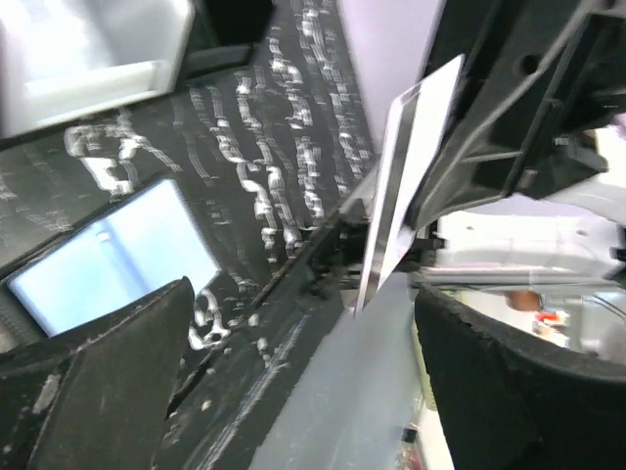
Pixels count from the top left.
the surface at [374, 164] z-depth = 719 millimeters
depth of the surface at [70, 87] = 214 millimeters
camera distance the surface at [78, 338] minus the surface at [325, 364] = -443 millimeters
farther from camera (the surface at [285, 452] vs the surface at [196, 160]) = the surface at [285, 452]
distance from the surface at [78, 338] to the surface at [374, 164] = 678 millimeters
